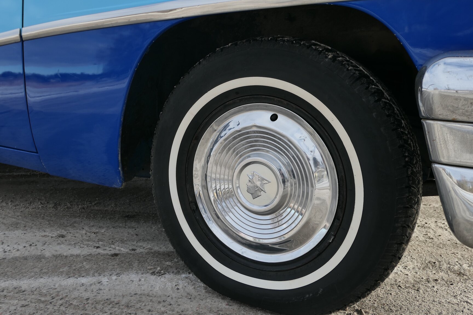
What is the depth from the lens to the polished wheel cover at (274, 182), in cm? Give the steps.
Edge pixels: (268, 103), (268, 263)
Actual size across the view ≈ 37.4 cm
Size in the image = 263 - 103 = 160 px
Focal length ≈ 380 px
Distance = focal length × actual size / size in the image = 380 × 37.4 / 160 = 88.8 cm
